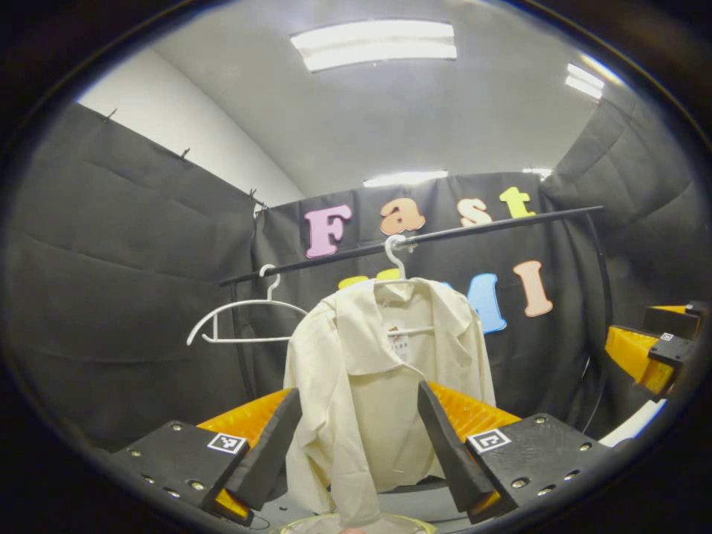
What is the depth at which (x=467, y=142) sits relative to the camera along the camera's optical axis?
2.101 metres

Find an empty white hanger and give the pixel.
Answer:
(242, 314)

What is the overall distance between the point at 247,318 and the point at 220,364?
348 millimetres

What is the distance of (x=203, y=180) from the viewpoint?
3.772ft

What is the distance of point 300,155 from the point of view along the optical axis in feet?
8.906

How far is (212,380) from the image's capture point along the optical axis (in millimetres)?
813

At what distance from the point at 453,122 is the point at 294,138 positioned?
181.6 cm

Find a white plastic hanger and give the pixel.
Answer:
(401,269)

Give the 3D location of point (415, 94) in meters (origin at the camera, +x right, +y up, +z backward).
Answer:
(0.570, 1.878, -1.640)

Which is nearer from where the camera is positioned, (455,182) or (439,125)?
(455,182)

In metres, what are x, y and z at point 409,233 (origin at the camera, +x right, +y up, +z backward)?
(0.306, 0.219, -1.313)

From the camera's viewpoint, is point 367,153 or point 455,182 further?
point 367,153

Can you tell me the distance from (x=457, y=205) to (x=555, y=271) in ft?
2.250

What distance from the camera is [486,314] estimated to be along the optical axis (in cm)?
91.1

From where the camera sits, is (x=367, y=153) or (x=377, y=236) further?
(x=367, y=153)

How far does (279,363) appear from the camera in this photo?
1063mm

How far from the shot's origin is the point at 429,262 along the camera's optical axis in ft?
3.625

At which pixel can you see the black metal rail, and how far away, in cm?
(415, 239), 45.9 cm

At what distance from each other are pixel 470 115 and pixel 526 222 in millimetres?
2248

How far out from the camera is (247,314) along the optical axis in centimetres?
119.5
